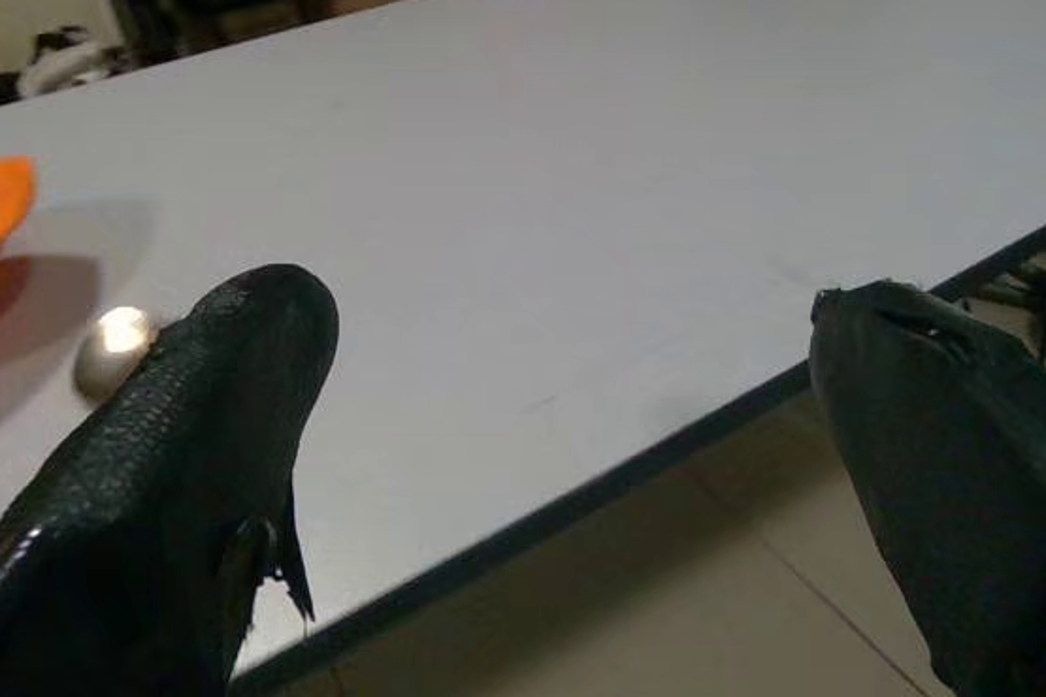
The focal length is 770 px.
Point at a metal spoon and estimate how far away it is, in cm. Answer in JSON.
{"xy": [121, 338], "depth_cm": 33.2}
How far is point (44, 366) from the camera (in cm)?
34.9
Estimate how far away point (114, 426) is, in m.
0.06
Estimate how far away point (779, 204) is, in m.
0.38
